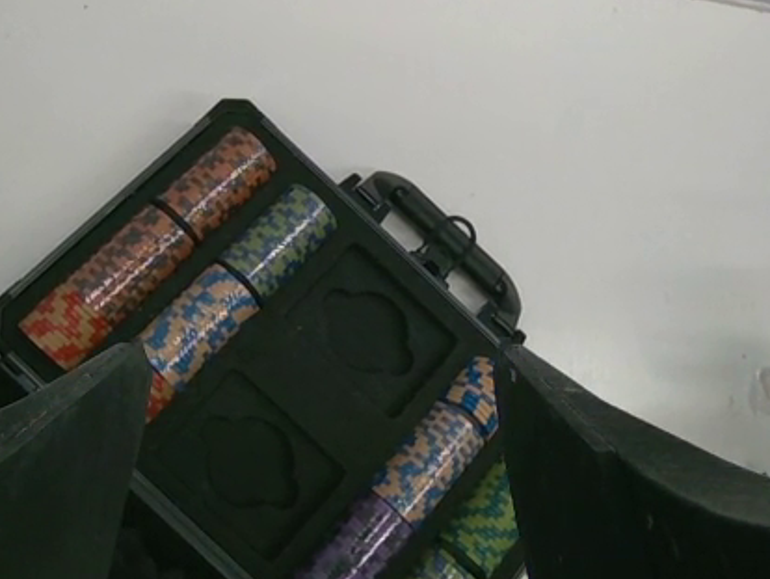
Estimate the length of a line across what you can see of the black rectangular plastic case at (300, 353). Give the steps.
Actual size ≈ 28.2 cm
Opposite edges: (149, 552), (422, 194)
Size in the image = √((422 − 149)² + (552 − 194)²) = 450 px
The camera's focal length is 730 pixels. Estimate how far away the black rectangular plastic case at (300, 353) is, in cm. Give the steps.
Depth = focal length × actual size / size in the image = 730 × 28.2 / 450 = 45.7 cm
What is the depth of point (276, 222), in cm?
43.3
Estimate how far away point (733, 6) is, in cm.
63.0
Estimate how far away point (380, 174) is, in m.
0.500
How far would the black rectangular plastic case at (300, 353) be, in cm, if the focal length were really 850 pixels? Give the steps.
Depth = focal length × actual size / size in the image = 850 × 28.2 / 450 = 53.3 cm
